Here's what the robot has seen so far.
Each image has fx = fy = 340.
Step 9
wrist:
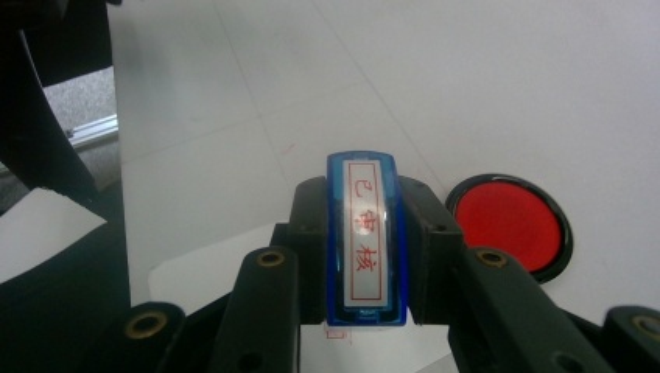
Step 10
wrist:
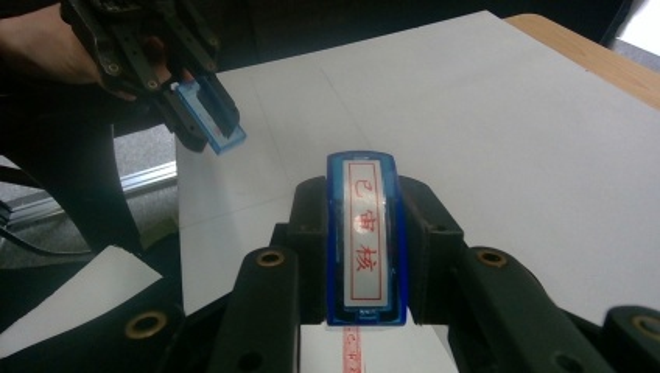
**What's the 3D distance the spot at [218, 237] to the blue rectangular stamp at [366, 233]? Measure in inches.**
~9.3 in

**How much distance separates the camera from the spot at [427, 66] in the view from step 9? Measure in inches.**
Somewhere near 11.0 in.

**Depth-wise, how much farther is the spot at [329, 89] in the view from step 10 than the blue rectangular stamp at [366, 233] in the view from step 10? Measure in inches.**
13.4 in more distance.

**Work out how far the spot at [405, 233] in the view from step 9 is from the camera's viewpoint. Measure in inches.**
It's 3.4 in away.

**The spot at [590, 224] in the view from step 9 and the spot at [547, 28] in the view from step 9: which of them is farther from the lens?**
The farther one is the spot at [547, 28] in the view from step 9.

